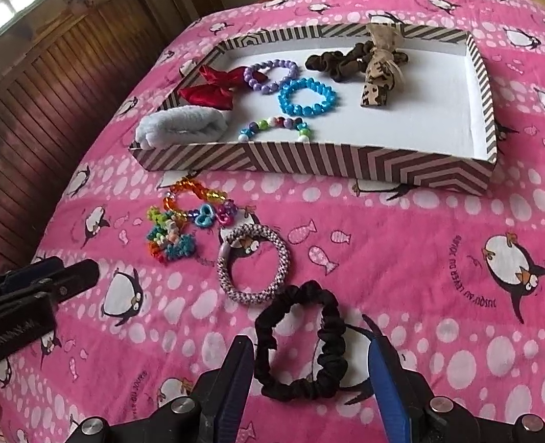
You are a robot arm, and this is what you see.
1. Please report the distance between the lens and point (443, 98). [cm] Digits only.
25.2
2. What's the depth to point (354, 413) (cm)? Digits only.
14.1
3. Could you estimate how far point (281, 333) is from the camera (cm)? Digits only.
18.2
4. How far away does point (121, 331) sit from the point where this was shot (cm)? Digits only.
22.3
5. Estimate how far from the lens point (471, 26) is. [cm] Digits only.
30.6
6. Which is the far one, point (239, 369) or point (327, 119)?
point (327, 119)
